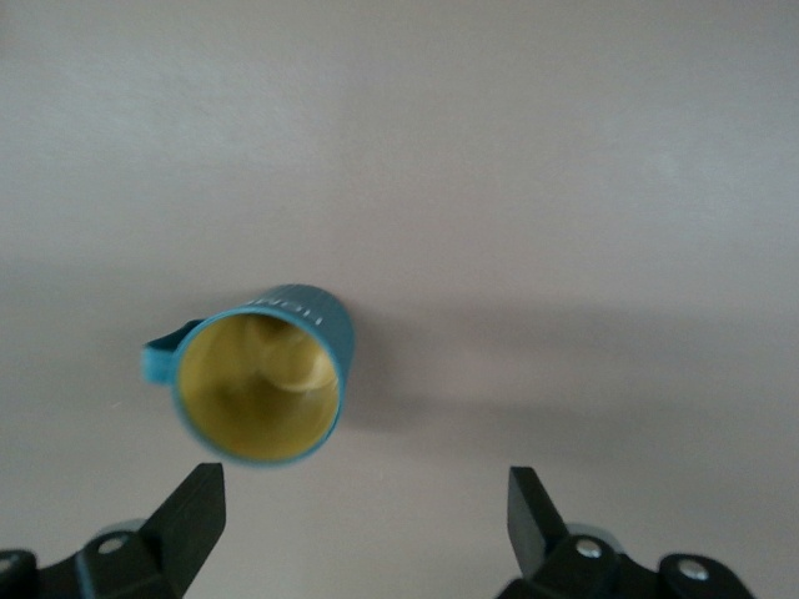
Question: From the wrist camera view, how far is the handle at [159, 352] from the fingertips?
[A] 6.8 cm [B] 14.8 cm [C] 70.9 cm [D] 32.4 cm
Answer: B

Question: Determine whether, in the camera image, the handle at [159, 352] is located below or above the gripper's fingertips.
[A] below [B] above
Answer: B

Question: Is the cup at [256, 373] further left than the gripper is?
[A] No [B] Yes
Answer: B

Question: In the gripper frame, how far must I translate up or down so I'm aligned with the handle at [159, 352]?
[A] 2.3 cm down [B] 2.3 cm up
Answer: B

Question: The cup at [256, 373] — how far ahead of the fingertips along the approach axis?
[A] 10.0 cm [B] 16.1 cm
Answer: B

